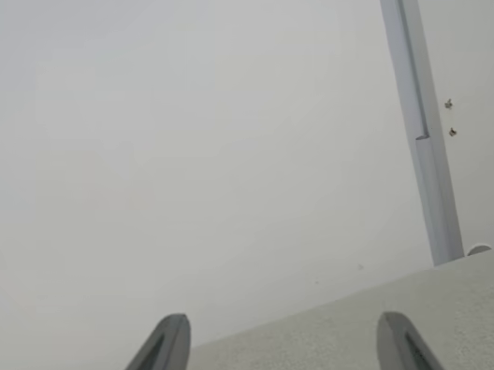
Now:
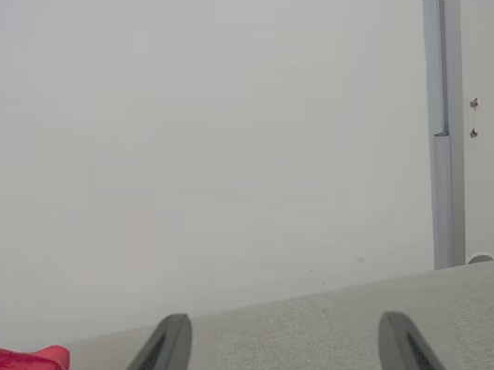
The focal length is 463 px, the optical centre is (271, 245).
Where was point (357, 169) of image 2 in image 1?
[347, 181]
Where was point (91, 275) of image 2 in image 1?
[108, 314]
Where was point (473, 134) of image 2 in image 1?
[452, 132]
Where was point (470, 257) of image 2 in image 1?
[468, 249]
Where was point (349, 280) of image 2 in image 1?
[354, 287]
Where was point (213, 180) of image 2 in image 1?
[212, 210]
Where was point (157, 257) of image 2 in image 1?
[169, 289]
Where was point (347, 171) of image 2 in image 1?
[337, 184]
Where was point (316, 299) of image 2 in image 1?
[322, 310]
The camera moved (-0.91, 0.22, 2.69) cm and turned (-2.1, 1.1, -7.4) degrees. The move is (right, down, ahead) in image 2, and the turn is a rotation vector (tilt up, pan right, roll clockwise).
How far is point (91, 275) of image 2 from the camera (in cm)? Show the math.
Same point in image 1: (108, 314)
Lens distortion: small
Corrected for the turn = (108, 314) rotated by (2.1, -1.1, 7.4) degrees = (92, 275)
Disparity in x = 92 - 91 = 1 px, too small to triangulate
Depth by eye ≈ 59.7 cm
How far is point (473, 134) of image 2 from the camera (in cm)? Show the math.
Same point in image 1: (452, 132)
Lens distortion: small
Corrected for the turn = (452, 132) rotated by (2.1, -1.1, 7.4) degrees = (457, 139)
Disparity in x = 457 - 473 = -16 px
Pixels from centre = 457 - 271 = 186 px
Depth = (focal length * move right - pixels from centre * move ahead) / disparity = (463 * (-0.91) - 186 * 2.69) / (-16) = (-421.33 - 500.34) / (-16) = -921.67 / (-16) = 57.6 cm
